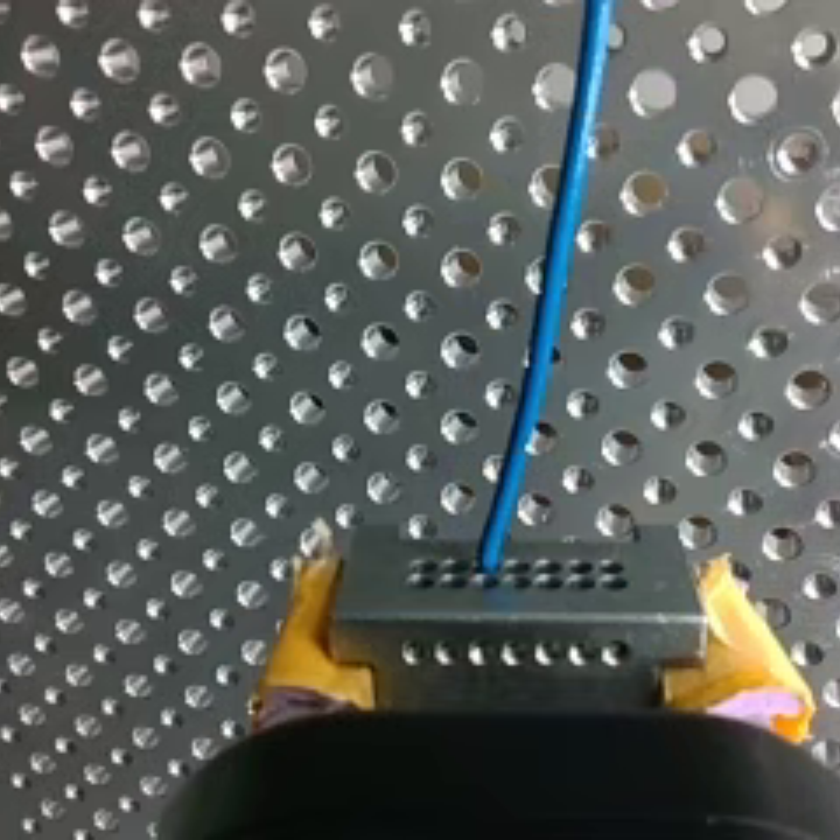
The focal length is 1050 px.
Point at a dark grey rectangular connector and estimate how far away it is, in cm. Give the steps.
Pixel: (551, 635)
Endpoints: (334, 619), (705, 619)
Apparent span = 705 - 334 = 371 px
True span ~ 4.2 cm
Depth = focal length * true span / apparent span = 1050 * 4.2 / 371 = 11.9 cm
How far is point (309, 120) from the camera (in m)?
0.235
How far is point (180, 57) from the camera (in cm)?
23.5
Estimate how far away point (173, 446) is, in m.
0.282
